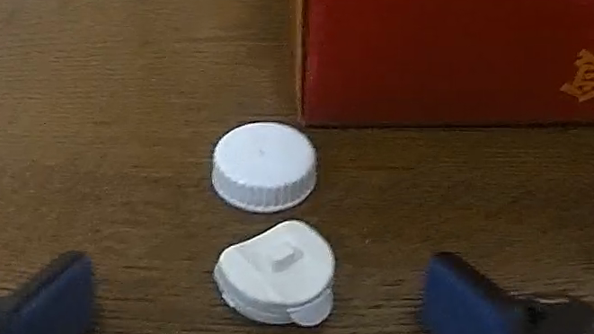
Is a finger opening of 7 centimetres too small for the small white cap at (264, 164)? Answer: No
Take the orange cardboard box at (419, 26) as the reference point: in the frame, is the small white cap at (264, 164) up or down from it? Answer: Down
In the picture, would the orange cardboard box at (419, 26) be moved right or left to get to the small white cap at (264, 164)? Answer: Left
